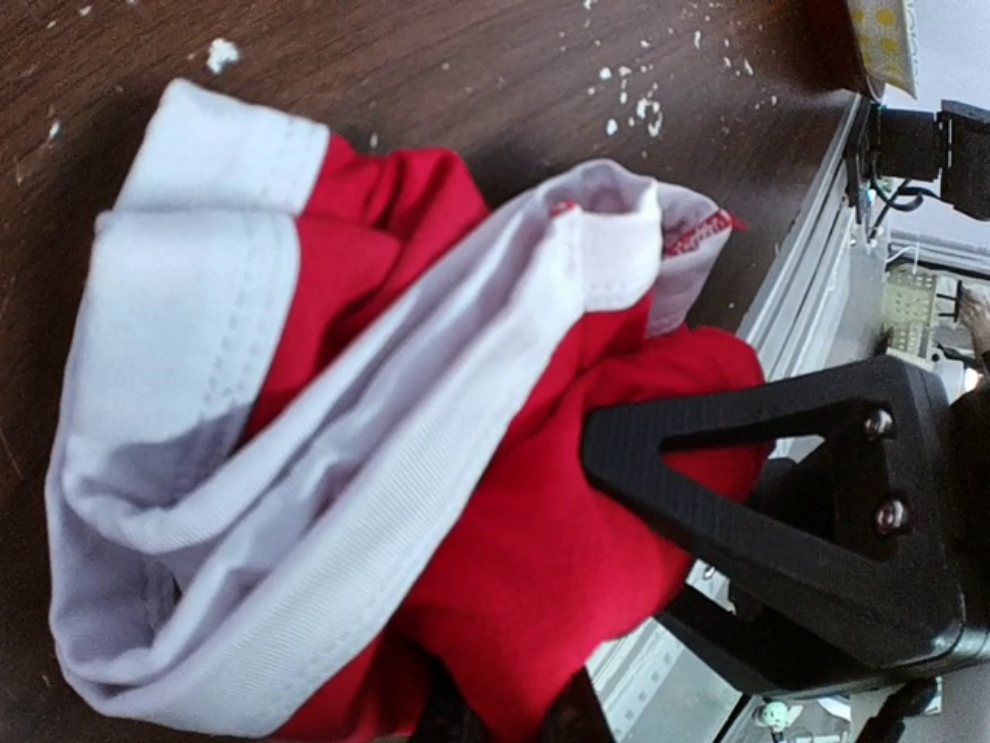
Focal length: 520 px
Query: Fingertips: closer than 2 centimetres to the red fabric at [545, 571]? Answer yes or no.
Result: no
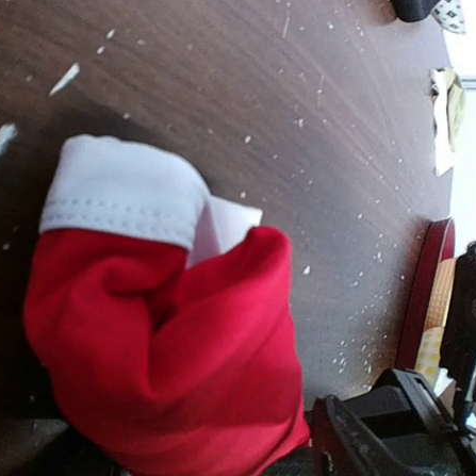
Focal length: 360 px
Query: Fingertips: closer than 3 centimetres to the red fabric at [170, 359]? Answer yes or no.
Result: no
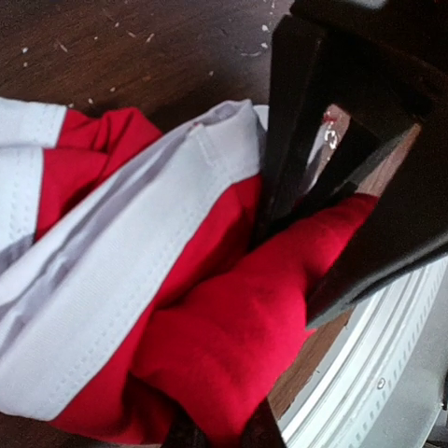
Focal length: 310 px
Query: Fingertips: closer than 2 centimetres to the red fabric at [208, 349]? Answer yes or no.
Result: no
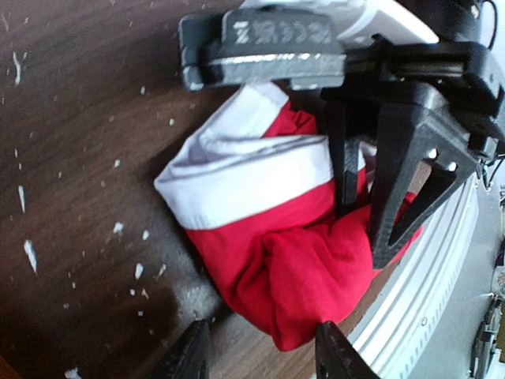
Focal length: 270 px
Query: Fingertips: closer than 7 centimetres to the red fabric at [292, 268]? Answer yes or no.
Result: yes
